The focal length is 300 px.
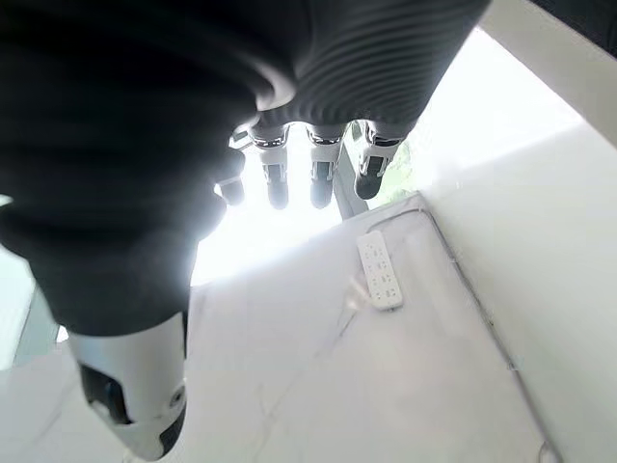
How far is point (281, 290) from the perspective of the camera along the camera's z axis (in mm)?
866

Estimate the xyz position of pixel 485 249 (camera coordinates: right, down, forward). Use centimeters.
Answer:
(27.2, 0.3, 43.2)

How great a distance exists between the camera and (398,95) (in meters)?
0.093

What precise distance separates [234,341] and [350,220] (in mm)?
480

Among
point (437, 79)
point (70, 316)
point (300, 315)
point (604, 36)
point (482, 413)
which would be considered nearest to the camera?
point (70, 316)

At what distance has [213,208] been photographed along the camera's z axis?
0.217 ft

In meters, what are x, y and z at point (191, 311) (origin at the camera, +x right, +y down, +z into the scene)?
(-0.338, 0.211, 1.007)

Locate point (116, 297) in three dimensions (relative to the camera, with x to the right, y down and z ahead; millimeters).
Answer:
(-33, 9, 57)

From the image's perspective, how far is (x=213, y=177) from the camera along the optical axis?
2.50 inches

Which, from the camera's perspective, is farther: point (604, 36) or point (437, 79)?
point (604, 36)

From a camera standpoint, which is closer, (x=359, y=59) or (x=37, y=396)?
(x=359, y=59)

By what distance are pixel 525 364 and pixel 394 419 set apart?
0.286m

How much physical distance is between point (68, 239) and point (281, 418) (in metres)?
0.800

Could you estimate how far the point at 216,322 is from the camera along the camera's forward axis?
93.7 cm

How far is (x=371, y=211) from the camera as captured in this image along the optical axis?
0.834 meters

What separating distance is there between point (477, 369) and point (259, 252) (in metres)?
0.631

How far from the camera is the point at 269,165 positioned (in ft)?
0.554

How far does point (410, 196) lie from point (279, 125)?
75.9cm

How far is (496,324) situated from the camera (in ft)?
1.840

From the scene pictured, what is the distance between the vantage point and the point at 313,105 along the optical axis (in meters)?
0.096

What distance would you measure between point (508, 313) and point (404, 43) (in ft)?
1.609

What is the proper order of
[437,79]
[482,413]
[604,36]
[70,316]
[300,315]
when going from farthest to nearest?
1. [300,315]
2. [482,413]
3. [604,36]
4. [437,79]
5. [70,316]

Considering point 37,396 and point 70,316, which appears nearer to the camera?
point 70,316
